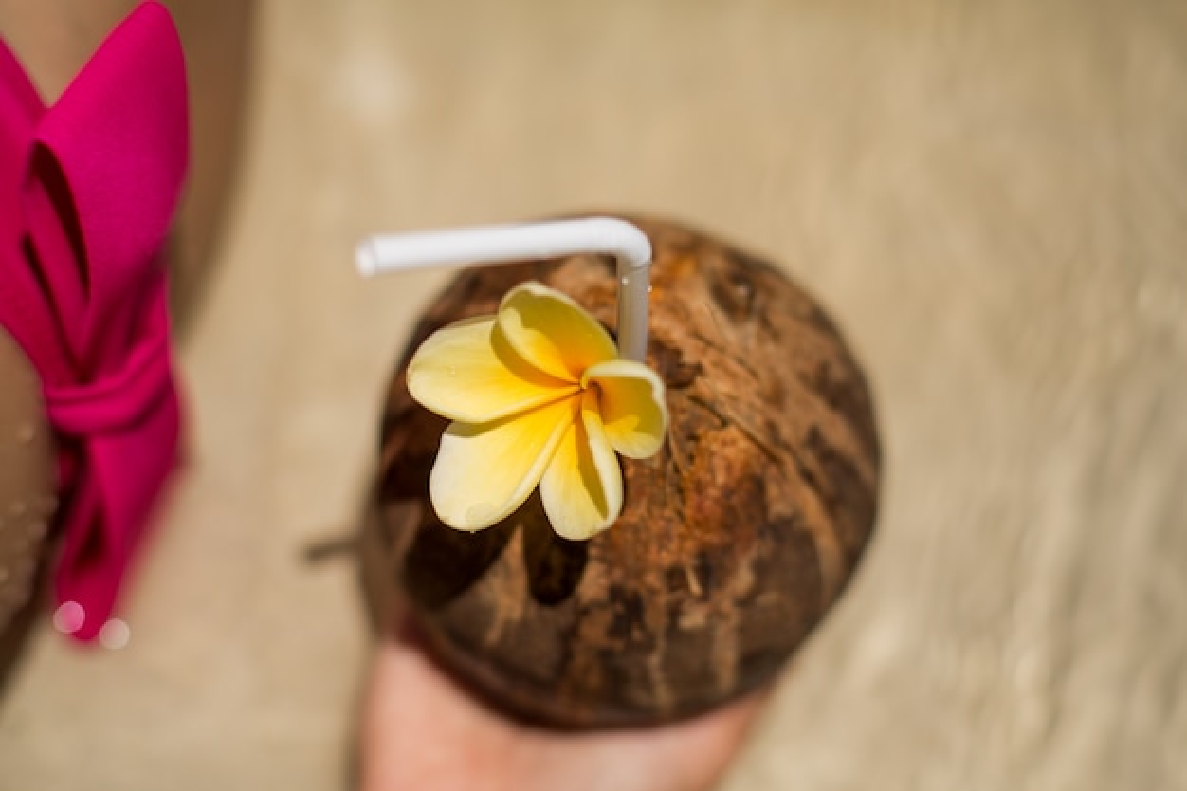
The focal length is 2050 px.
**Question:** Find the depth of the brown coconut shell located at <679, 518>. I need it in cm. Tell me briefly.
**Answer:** Looks like 48.6 cm.

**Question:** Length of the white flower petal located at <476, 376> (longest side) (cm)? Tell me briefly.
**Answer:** 3.6 cm, roughly.

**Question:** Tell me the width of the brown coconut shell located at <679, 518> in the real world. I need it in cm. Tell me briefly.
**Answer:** Somewhere near 12.5 cm.

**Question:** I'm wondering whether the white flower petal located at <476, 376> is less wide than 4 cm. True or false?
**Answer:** True

